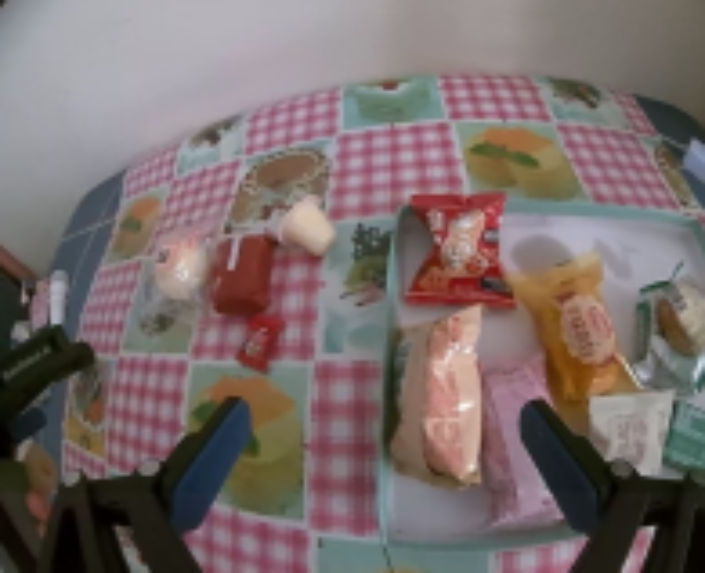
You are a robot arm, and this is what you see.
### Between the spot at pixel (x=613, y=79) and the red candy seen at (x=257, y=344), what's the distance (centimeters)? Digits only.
57.3

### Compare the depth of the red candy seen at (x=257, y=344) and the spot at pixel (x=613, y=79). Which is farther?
spot at pixel (x=613, y=79)

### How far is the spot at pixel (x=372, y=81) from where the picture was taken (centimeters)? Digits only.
37.1

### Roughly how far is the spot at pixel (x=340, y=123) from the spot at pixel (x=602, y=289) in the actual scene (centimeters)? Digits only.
31.5

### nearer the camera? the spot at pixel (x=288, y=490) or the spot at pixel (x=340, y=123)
spot at pixel (x=288, y=490)

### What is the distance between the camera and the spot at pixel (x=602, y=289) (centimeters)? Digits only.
19.2

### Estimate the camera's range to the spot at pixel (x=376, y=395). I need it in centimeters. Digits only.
20.7

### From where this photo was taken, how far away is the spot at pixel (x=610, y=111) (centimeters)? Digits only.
26.7

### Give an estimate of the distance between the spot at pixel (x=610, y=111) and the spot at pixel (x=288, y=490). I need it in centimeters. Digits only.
52.7

